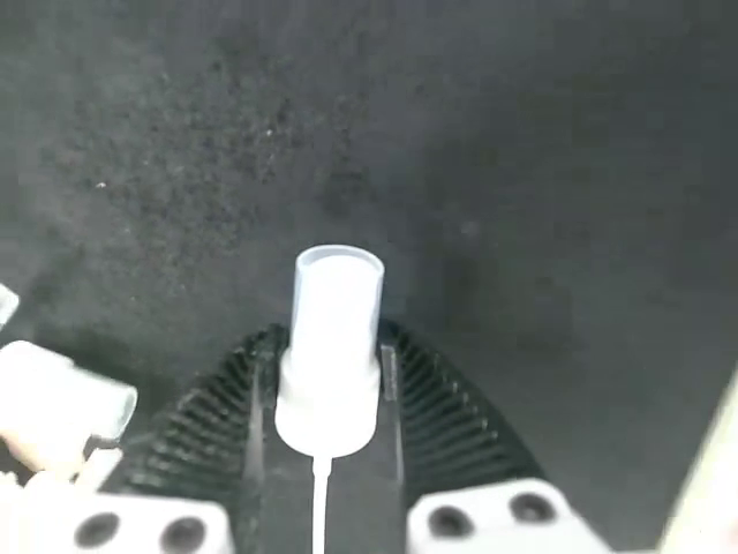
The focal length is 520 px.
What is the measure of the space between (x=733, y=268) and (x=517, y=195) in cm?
6.5

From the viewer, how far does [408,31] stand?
123 millimetres

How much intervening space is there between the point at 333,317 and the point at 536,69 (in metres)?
0.076

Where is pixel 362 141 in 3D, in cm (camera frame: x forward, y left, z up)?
(13.5, 0.0, 3.3)

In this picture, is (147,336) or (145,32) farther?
(147,336)

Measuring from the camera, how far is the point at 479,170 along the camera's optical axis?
138 mm

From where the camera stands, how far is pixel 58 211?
0.490ft

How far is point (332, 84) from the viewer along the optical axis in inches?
5.09

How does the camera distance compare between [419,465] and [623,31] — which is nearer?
[419,465]

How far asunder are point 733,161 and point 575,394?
81mm

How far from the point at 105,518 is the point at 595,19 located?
0.445 feet

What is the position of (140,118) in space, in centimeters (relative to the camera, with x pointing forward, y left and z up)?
(13.5, 5.7, 3.9)

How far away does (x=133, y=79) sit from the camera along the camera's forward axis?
131 millimetres

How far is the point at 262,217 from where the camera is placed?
0.147m

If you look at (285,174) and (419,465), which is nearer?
(419,465)

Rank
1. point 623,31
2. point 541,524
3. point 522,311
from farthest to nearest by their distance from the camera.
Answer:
point 522,311, point 623,31, point 541,524

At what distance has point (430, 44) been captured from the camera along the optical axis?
0.406 ft

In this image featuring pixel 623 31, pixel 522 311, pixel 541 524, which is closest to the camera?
pixel 541 524

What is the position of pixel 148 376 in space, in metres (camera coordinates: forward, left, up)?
(0.176, 0.071, -0.035)

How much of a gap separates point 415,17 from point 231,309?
0.097 meters

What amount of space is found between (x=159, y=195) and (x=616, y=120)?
0.395 ft

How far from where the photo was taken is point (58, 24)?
0.126 meters

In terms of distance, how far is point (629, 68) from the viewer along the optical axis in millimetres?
123
